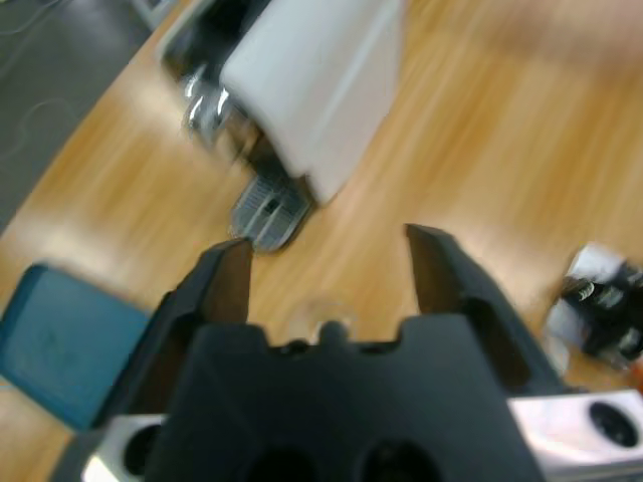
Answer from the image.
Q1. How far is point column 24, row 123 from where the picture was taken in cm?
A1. 153.3 centimeters

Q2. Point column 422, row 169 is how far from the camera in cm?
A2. 37.4 centimeters

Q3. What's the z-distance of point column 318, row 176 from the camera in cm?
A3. 30.7 centimeters

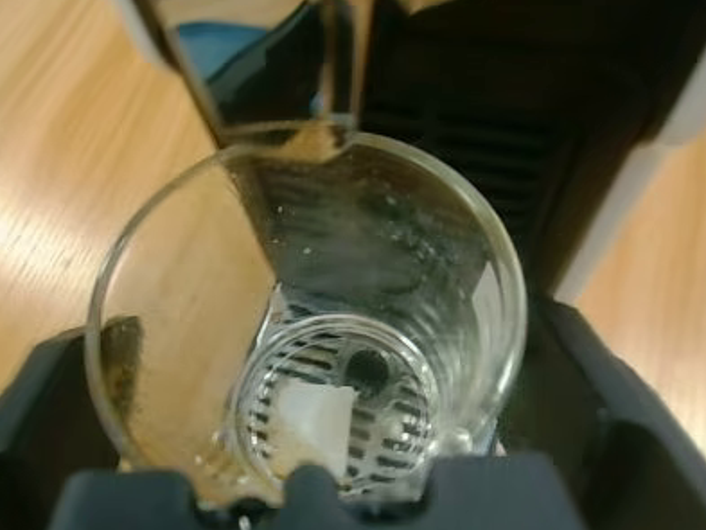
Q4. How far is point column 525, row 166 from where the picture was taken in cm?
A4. 10.7 centimeters

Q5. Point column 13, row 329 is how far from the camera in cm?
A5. 21.7 centimeters

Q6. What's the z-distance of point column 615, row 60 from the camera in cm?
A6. 8.4 centimeters

